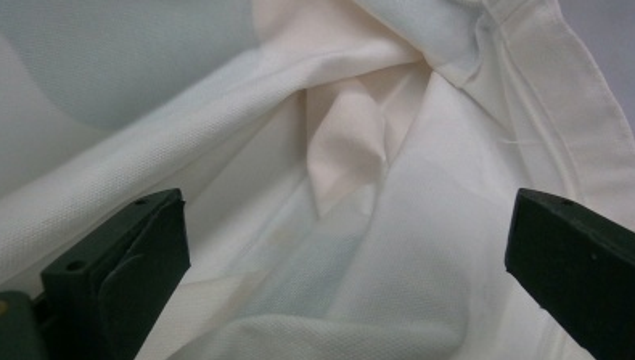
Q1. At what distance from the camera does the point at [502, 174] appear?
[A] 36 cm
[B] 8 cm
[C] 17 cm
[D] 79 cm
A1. C

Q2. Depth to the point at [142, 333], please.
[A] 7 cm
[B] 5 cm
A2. A

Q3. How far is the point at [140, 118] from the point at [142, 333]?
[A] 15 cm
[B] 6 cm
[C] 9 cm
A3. C

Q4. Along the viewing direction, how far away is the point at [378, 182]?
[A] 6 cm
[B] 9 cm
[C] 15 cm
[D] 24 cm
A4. C

